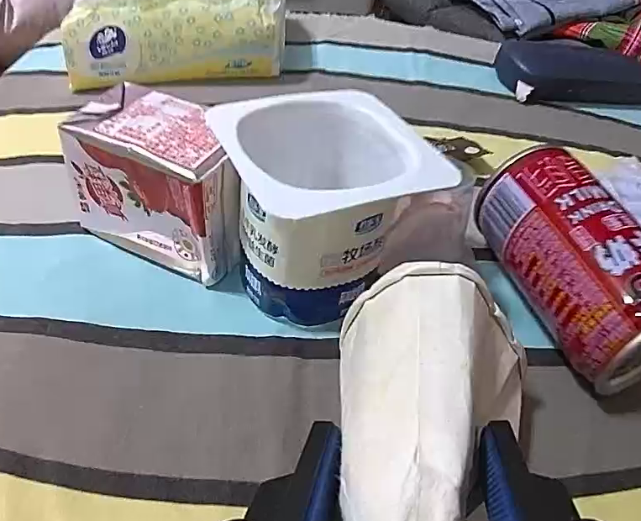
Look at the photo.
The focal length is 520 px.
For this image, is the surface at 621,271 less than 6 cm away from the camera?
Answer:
no
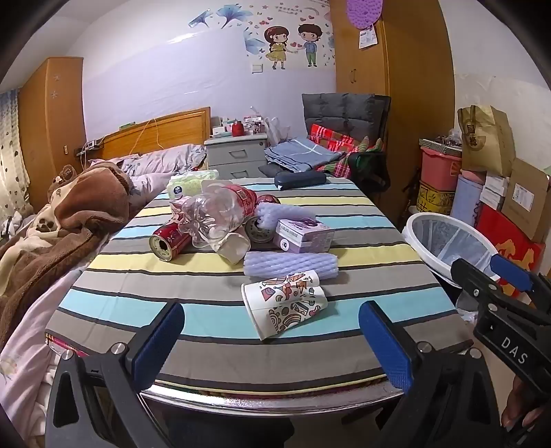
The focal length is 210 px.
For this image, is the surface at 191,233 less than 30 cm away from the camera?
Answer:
yes
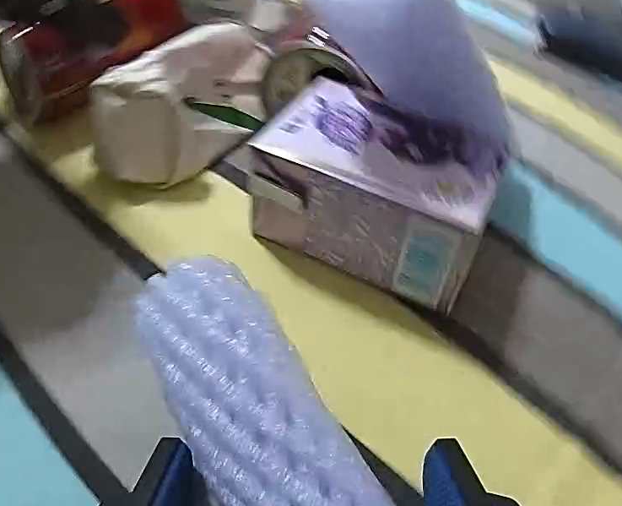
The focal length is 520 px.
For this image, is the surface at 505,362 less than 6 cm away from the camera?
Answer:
no
